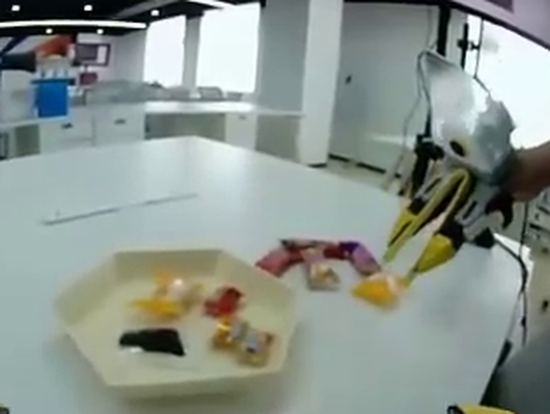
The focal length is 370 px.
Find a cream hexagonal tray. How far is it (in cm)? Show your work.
Location: (95, 307)
Edges: (66, 326), (295, 320)
Span in pixels = √((295 − 66)² + (326 − 320)²) = 229 px
Actual span ≈ 20.5 cm
Distance = focal length × actual span ÷ span in pixels = 370 × 20.5 ÷ 229 = 33.1 cm
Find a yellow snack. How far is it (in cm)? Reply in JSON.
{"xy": [379, 290], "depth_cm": 39.6}
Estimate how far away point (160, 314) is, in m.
0.32
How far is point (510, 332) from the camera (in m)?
0.35
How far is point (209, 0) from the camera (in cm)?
474.2
